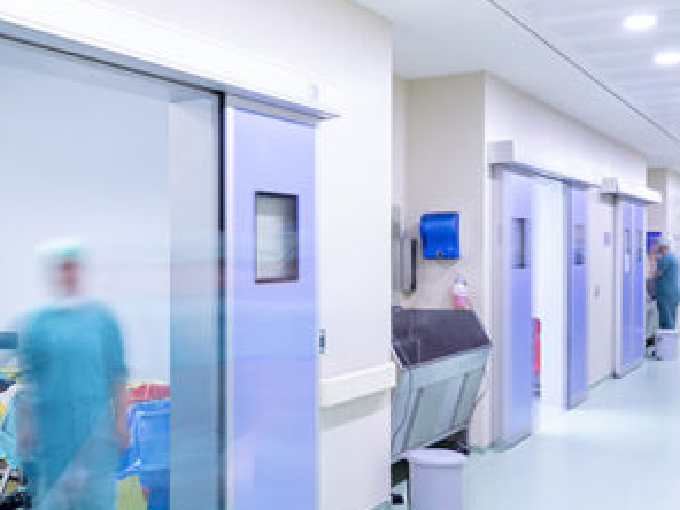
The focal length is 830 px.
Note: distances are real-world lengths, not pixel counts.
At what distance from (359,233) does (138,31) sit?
1820mm

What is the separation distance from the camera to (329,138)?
12.2 feet

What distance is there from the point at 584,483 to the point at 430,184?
6.83ft

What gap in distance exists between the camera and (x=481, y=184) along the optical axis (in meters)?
5.45

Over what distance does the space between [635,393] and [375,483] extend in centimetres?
466

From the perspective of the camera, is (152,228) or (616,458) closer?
(152,228)

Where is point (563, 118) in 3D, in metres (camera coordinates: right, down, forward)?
(1.89, -1.16, 7.36)

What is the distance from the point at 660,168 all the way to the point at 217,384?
10.9 meters

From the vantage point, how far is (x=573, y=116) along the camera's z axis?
7.48m

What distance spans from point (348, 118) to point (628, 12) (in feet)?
5.09

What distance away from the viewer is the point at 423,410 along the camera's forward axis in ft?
15.4

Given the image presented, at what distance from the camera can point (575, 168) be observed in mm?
7091

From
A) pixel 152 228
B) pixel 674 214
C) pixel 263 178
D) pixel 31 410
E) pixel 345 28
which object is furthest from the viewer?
pixel 674 214

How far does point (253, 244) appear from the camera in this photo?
10.1ft

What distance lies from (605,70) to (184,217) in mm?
3788

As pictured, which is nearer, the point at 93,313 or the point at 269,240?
the point at 93,313

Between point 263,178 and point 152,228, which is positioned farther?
point 263,178

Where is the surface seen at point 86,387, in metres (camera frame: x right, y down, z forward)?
(-0.31, 0.16, 1.00)

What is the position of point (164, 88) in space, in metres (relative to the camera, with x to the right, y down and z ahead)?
(-0.57, -0.54, 2.70)

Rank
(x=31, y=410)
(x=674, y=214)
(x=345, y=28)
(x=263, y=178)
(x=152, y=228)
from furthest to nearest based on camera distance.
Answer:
(x=674, y=214), (x=345, y=28), (x=263, y=178), (x=152, y=228), (x=31, y=410)

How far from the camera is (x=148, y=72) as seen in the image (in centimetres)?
252

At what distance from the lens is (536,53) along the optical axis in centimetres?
513

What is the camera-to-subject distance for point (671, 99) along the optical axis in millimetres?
6777
